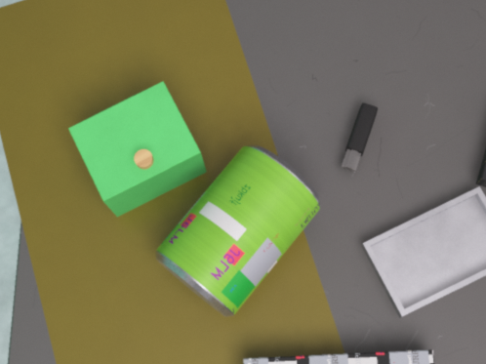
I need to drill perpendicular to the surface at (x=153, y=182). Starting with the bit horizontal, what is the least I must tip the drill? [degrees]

Around 1°

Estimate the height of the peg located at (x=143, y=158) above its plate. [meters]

Around 0.006 m

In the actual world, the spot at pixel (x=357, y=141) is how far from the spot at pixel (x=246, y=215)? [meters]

Around 0.127 m

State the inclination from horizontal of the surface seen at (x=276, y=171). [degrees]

Around 1°

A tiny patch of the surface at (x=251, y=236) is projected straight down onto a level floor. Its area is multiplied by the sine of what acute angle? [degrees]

Around 65°

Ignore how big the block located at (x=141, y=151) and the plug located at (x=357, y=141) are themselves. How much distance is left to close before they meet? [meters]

Around 0.107 m

